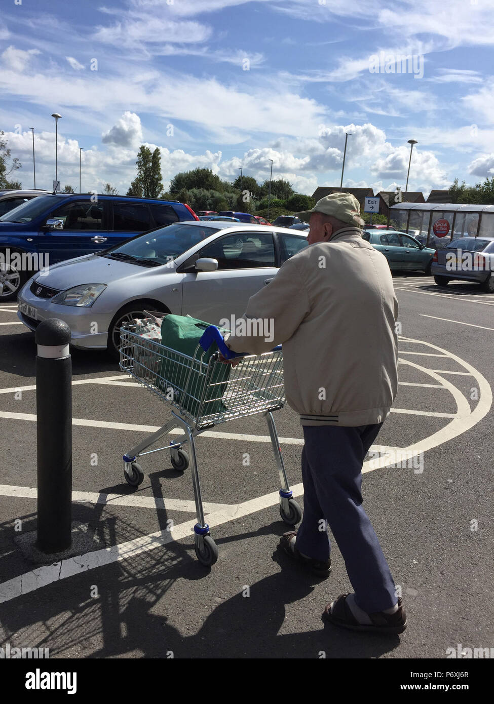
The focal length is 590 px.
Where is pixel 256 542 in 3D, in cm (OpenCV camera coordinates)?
(5, 107, 330)

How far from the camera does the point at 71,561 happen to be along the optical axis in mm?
2988

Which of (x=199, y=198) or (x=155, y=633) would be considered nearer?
(x=155, y=633)

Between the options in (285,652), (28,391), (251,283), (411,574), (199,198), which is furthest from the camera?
(199,198)

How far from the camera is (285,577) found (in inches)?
118

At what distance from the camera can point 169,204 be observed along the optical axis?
34.0ft

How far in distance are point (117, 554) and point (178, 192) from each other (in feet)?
245

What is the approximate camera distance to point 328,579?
3031 mm

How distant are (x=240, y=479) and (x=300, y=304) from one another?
1900 mm

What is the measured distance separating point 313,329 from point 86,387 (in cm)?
380

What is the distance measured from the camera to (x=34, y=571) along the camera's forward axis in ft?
9.47

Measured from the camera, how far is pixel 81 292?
633 cm

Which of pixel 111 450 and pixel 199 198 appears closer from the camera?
pixel 111 450

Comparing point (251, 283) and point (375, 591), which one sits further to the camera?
point (251, 283)

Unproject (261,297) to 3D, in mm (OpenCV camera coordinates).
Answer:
(63, -236, 2529)

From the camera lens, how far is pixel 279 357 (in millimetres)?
3264

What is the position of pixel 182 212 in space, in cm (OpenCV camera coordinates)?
(-113, -243, 1030)

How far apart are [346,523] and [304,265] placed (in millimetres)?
1132

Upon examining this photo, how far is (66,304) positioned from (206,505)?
11.2 ft

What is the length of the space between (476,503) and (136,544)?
224 cm

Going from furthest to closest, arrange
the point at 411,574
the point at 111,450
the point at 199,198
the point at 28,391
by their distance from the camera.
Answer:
the point at 199,198, the point at 28,391, the point at 111,450, the point at 411,574

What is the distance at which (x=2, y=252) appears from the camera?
9.93 meters

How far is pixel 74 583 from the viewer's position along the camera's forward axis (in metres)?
2.82
